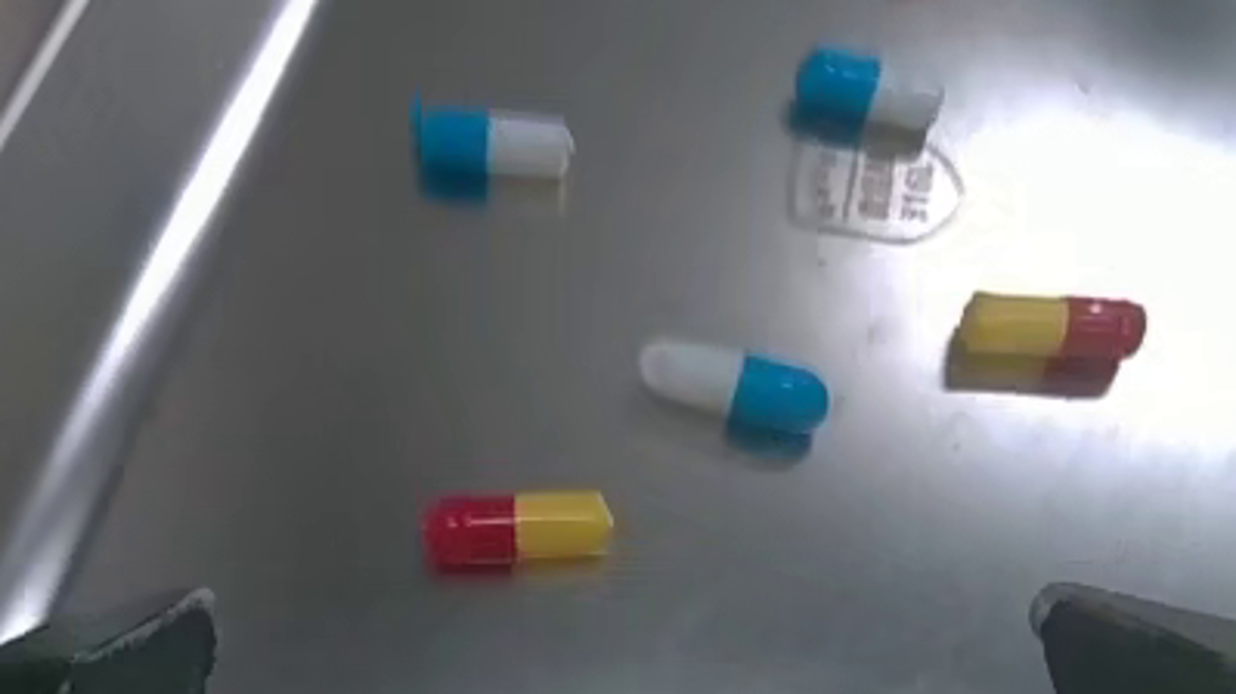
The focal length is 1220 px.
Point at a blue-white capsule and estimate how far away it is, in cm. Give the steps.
Pixel: (757, 391)
Edge pixels: (638, 364), (824, 410)
Apparent size = √((824 - 638)² + (410 - 364)²) = 192 px
True size ≈ 2.2 cm
Depth = focal length × true size / apparent size = 1220 × 2.2 / 192 = 14.0 cm
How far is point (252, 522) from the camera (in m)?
0.138
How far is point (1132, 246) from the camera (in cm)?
15.5
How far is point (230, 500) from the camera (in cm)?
13.9
